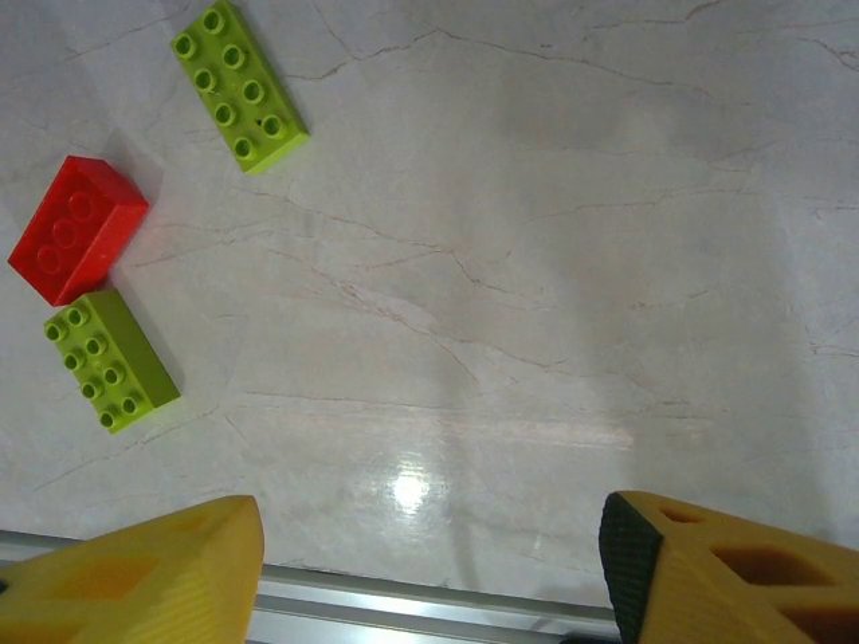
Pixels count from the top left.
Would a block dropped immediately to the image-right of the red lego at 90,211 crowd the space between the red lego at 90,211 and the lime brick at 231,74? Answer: Yes
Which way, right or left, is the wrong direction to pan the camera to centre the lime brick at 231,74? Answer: Right
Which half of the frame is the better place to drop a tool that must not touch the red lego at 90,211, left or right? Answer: Right
